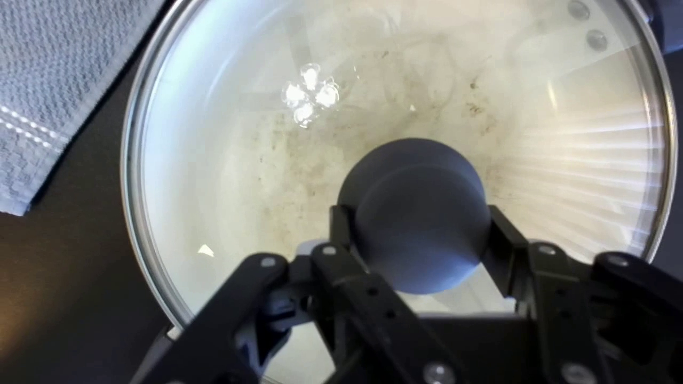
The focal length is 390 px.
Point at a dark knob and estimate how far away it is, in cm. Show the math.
Position in the image: (416, 214)
Endpoints: (366, 155), (470, 271)
Span in the image = sqrt((470 - 366)^2 + (271 - 155)^2) = 156 px
Physical span: about 6.4 cm
Depth = focal length * physical span / span in the image = 390 * 6.4 / 156 = 16.0 cm
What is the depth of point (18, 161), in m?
0.25
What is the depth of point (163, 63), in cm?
18.1
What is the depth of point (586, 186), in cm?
23.4
